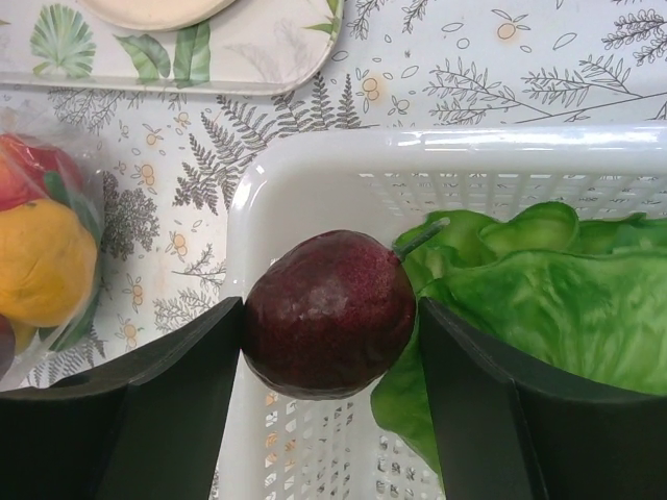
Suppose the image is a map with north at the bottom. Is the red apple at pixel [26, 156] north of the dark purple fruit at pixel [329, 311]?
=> no
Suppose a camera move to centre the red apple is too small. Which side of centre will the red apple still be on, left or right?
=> left
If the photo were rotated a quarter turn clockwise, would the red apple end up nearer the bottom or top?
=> top
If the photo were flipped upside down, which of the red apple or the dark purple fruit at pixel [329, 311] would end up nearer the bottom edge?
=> the red apple
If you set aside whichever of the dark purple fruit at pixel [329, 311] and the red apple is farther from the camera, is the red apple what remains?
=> no
